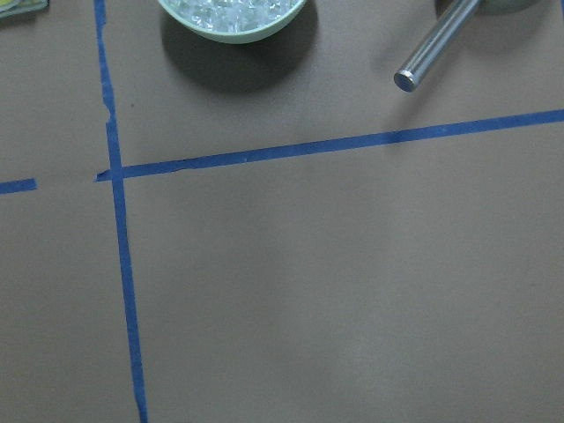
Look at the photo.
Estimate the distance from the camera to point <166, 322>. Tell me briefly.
348 mm.
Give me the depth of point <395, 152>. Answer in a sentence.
The depth is 345 mm.
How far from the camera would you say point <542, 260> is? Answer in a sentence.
Its depth is about 340 mm.
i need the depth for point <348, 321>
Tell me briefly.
About 344 mm from the camera.
